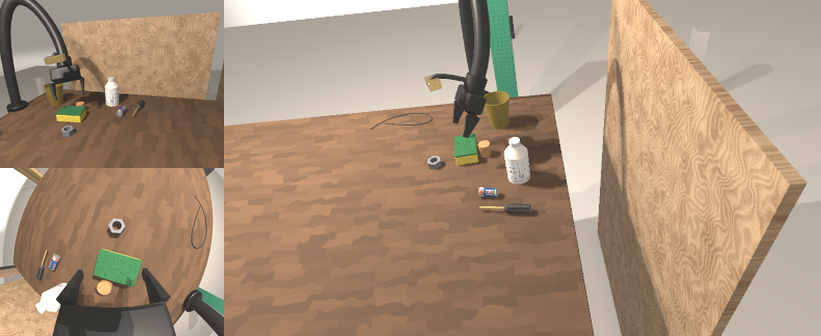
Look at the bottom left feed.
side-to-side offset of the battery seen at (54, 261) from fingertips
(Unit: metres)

I need to move sideways to line up with the battery seen at (54, 261), and the move is 0.187 metres to the left.

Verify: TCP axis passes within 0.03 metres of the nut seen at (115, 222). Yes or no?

No

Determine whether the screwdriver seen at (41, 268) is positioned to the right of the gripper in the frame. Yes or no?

No

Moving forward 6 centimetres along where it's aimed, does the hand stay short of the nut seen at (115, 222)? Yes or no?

Yes

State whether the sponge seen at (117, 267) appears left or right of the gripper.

Relative to my fingers, the sponge seen at (117, 267) is on my right.

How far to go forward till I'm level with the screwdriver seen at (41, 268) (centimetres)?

To be level with the screwdriver seen at (41, 268), the gripper must still advance 8.4 centimetres.

